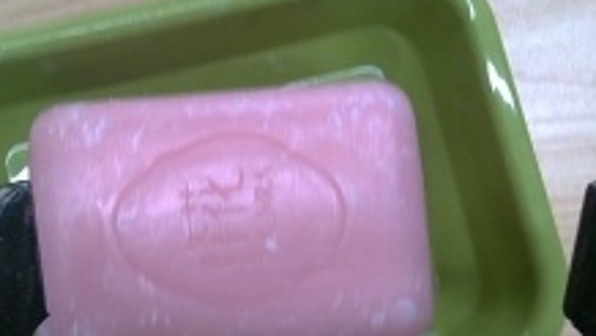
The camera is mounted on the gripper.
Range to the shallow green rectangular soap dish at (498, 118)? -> approximately 123mm
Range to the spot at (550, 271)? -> approximately 119mm
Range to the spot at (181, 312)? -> approximately 103mm
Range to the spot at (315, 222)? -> approximately 108mm
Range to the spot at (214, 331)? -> approximately 104mm
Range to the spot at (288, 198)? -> approximately 107mm
